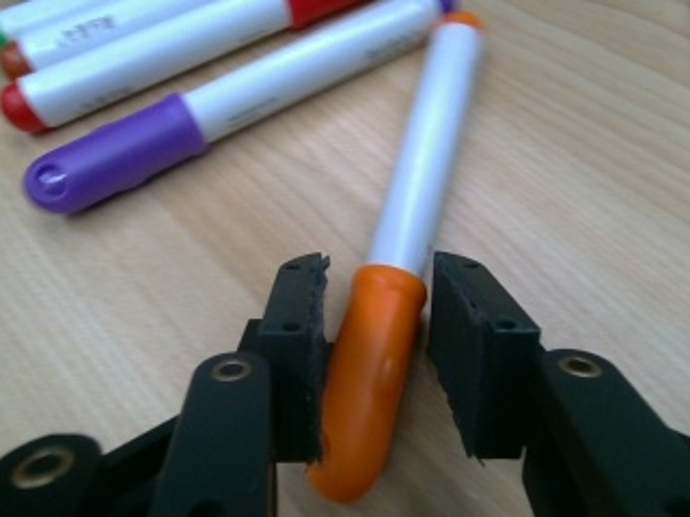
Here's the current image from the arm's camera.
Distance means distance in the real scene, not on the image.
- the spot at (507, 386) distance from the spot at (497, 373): 3 millimeters
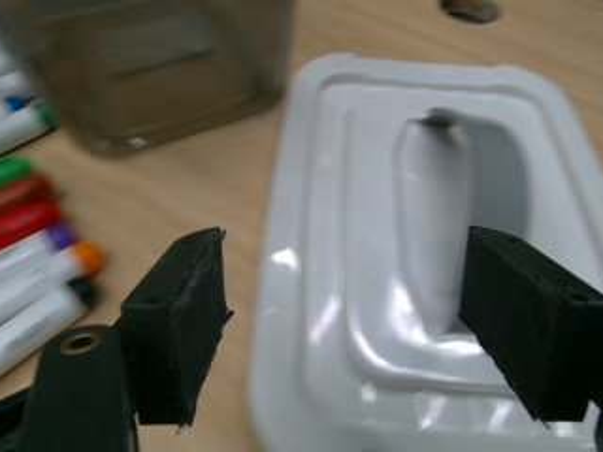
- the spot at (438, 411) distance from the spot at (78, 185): 197 millimeters
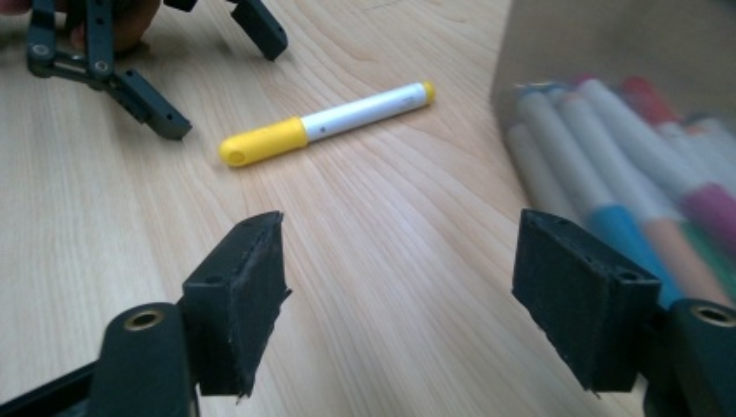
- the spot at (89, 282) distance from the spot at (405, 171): 161 millimeters
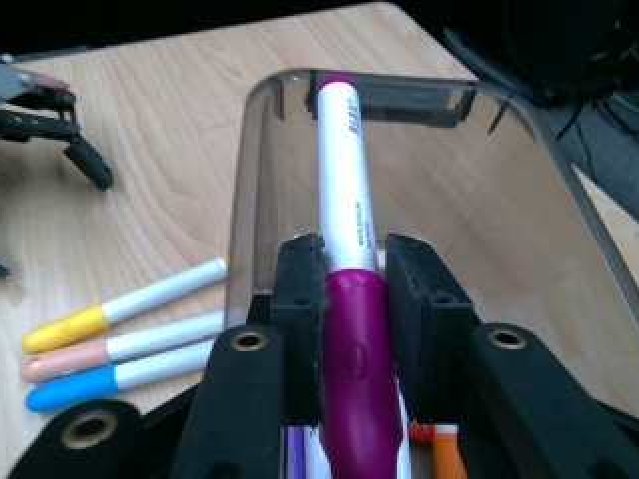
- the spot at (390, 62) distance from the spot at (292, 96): 281 millimeters
